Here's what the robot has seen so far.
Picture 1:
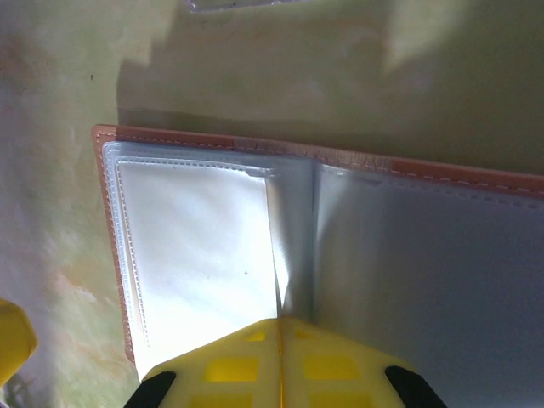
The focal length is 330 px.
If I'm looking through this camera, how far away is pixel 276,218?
That's 0.079 metres.

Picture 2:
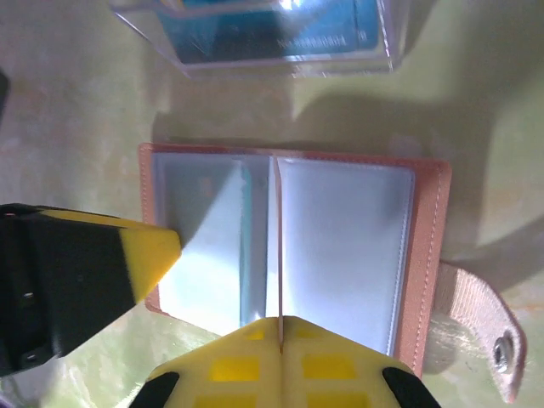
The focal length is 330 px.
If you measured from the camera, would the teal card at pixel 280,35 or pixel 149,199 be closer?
The nearer one is the teal card at pixel 280,35.

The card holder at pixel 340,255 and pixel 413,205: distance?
Approximately 0.037 metres.

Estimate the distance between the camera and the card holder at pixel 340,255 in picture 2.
Somewhere near 0.144 metres.

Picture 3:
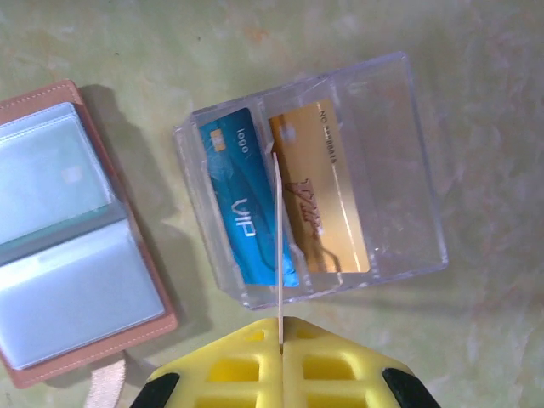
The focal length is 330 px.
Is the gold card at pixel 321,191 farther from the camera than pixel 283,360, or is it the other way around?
Probably the gold card at pixel 321,191.

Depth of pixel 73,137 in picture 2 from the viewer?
Roughly 0.223 metres from the viewpoint.

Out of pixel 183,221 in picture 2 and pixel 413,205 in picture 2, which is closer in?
Pixel 413,205 in picture 2 is the nearer one.

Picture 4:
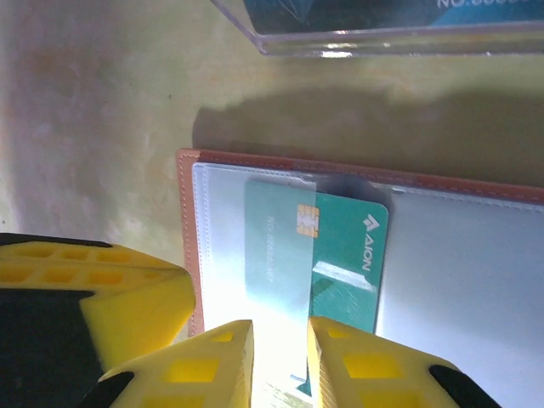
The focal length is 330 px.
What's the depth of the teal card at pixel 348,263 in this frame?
Roughly 0.112 metres.

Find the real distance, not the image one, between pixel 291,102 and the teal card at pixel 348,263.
Straight line: 0.060 metres.

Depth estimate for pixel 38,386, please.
Estimated at 0.084 metres.

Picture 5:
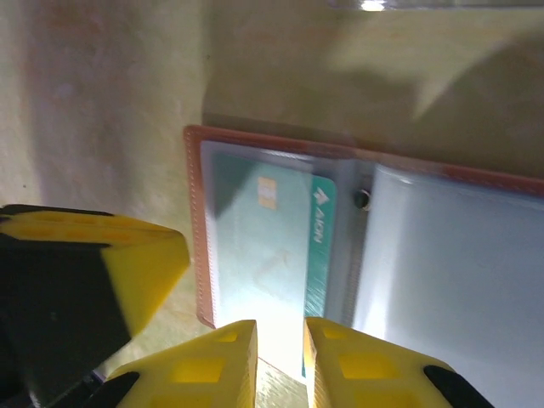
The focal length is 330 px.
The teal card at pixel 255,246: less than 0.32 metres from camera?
Yep

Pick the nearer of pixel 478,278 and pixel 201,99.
It looks like pixel 478,278 is nearer.

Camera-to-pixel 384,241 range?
Somewhere near 0.096 metres.

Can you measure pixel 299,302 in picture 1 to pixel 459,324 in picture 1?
roughly 0.036 metres

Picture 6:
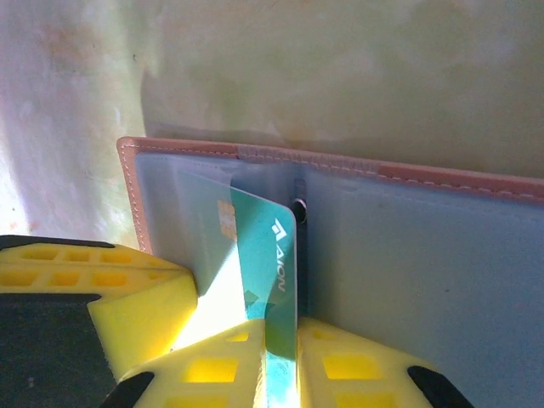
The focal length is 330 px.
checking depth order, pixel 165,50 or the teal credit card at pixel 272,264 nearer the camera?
The teal credit card at pixel 272,264 sits closer.

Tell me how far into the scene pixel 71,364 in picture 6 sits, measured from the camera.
Around 0.089 metres.

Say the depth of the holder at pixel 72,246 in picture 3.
Looks like 0.188 metres.

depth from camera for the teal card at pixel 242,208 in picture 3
Estimated at 0.177 metres.

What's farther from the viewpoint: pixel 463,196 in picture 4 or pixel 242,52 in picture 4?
Pixel 242,52 in picture 4, it's more distant.

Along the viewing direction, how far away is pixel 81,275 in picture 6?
Its depth is about 0.104 metres.

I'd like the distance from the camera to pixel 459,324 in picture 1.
Its depth is about 0.070 metres.

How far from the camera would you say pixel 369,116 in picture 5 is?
Approximately 0.099 metres.

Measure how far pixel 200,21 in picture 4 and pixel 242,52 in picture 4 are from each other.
It comes to 0.025 metres.

